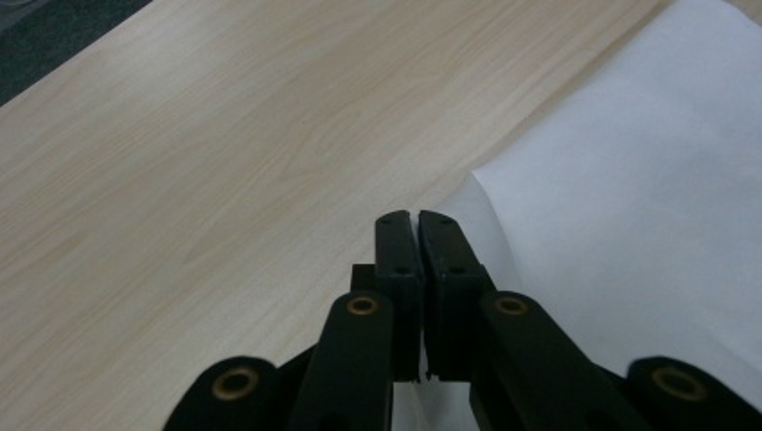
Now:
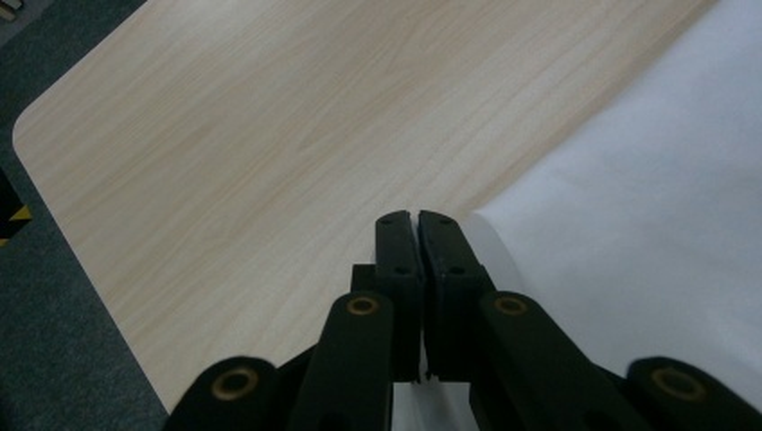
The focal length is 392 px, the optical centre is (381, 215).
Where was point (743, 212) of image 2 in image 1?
[630, 328]
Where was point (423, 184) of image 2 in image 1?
[317, 301]
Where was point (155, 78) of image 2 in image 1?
[20, 178]
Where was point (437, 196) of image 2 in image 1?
hidden
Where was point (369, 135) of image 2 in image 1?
[260, 247]
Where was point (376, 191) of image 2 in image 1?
[267, 309]
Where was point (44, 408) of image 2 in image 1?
out of view
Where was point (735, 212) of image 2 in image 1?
[624, 328]
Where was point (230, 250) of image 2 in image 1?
[94, 384]
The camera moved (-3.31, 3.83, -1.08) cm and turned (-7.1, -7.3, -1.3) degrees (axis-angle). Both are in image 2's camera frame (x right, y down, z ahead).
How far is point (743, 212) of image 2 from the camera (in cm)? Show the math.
In image 1: (630, 328)
Lens distortion: small
With the camera's turn undone = (630, 328) rotated by (7.1, 7.3, 1.3) degrees = (695, 291)
Shift in y = 291 - 212 = 79 px
Pixels from centre = 291 - 215 = 76 px
Depth = (focal length · move down - pixels from centre · move ahead) / shift = (392 · 3.83 - 76 · (-1.08)) / 79 = (1501.36 - (-82.08)) / 79 = 1583.44 / 79 = 20.0 cm
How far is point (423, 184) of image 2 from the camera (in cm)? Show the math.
In image 1: (317, 301)
Lens distortion: small
With the camera's turn undone = (317, 301) rotated by (7.1, 7.3, 1.3) degrees = (367, 250)
Shift in y = 250 - 184 = 66 px
Pixels from centre = 250 - 215 = 35 px
Depth = (focal length · move down - pixels from centre · move ahead) / shift = (392 · 3.83 - 35 · (-1.08)) / 66 = (1501.36 - (-37.8)) / 66 = 1539.16 / 66 = 23.3 cm
